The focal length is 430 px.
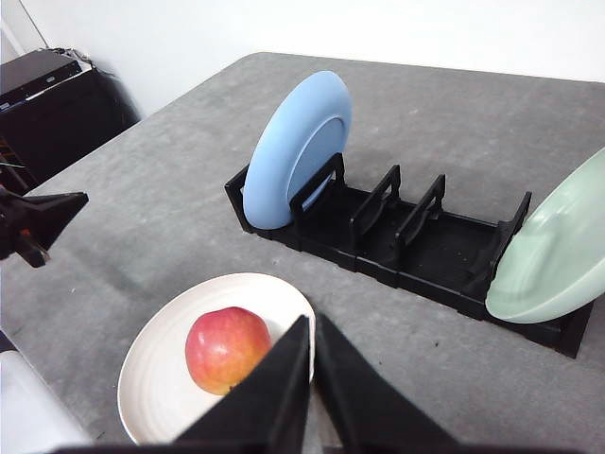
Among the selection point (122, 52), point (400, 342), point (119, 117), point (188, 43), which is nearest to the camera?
point (400, 342)

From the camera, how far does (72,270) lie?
59.6cm

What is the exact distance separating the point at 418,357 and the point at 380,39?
66.2cm

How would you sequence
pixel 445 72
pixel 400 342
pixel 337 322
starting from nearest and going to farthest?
pixel 400 342
pixel 337 322
pixel 445 72

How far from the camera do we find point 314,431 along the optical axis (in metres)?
0.370

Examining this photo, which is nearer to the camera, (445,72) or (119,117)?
(445,72)

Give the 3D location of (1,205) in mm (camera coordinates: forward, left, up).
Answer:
(397, 287, 19)

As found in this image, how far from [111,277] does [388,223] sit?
370mm

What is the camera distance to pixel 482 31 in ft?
2.352

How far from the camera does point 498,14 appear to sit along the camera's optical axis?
2.243 feet

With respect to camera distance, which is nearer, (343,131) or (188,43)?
(343,131)

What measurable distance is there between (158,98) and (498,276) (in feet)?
4.656

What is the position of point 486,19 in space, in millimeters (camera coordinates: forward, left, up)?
(700, -286, 336)

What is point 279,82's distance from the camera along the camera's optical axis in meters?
0.911

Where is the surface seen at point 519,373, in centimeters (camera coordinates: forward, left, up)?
(36.8, -17.9, -12.6)

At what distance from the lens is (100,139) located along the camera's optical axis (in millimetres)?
1670

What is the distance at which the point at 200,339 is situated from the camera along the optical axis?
381 millimetres

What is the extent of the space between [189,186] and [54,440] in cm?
39.1

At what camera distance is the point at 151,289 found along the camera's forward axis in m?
0.537

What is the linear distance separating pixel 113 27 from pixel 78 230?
102.9cm

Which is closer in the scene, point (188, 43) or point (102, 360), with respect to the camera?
point (102, 360)

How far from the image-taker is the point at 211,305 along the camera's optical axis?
48.3 centimetres

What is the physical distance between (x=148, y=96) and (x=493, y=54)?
1232 millimetres
